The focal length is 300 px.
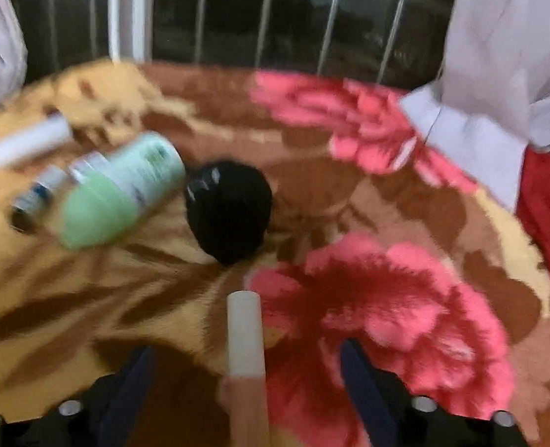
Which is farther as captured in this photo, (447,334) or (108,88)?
(108,88)

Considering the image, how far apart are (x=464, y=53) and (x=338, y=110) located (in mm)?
183

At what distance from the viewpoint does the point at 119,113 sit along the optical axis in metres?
0.294

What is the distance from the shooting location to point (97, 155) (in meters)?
0.224

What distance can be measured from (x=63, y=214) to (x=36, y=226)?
4.5cm

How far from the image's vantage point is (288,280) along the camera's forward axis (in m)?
0.180

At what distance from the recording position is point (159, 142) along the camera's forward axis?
196 millimetres

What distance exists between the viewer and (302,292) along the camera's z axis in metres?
0.175

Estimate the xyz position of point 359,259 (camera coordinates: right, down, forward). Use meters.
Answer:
(0.058, 0.023, 0.201)

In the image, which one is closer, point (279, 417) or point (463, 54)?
point (279, 417)

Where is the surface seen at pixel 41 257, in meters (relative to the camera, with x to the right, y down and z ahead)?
(-0.152, 0.016, 0.155)

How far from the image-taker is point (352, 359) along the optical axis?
0.096 metres

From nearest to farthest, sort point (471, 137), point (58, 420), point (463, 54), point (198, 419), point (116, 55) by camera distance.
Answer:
point (58, 420)
point (198, 419)
point (463, 54)
point (471, 137)
point (116, 55)

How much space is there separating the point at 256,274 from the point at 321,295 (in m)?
0.041

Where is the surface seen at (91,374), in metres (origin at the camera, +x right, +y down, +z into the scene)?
(-0.093, 0.074, 0.119)

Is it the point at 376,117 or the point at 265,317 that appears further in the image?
the point at 376,117

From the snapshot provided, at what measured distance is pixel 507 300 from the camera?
204 millimetres

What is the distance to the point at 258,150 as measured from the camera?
0.279 m

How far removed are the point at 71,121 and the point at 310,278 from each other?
1.030 ft

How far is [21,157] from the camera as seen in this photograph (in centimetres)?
21.7

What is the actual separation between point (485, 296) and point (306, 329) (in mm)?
163

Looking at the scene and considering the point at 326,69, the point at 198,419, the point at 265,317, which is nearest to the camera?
the point at 198,419

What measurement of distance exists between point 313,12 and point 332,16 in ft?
0.104
